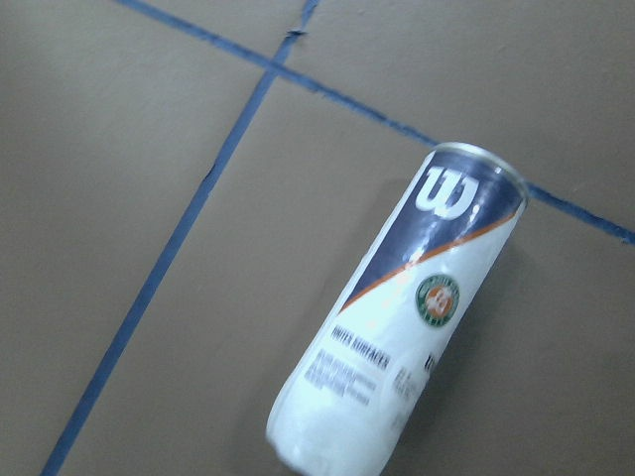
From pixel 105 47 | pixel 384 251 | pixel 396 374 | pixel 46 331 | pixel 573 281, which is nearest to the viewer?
pixel 396 374

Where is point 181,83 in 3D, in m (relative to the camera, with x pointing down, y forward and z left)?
(-0.126, 0.370, 0.110)

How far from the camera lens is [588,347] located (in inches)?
13.40

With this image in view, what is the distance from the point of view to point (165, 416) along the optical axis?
0.32 meters

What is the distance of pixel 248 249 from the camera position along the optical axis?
1.129 feet

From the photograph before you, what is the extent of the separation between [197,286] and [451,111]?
0.801ft

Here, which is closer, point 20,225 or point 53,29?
point 20,225

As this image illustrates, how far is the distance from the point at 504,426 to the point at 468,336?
66 millimetres

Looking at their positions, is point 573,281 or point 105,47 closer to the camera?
point 573,281

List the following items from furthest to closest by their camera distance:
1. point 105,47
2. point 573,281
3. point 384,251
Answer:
point 105,47 > point 573,281 > point 384,251

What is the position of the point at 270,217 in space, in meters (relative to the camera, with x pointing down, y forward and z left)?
(-0.017, 0.350, 0.036)

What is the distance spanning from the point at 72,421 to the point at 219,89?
26.6 centimetres

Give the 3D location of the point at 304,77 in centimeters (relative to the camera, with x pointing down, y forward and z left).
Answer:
(-13.3, 37.7, 1.1)

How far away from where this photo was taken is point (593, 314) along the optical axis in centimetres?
34.6

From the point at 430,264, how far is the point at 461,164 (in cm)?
6.8

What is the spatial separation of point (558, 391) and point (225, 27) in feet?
1.26

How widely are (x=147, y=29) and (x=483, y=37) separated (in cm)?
28.3

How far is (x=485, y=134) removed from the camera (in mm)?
374

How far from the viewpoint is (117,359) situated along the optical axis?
0.32 m

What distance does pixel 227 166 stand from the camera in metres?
0.36

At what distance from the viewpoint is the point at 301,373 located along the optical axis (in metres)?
0.28

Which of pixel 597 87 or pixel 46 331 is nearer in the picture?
pixel 46 331

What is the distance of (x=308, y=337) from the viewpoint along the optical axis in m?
0.33
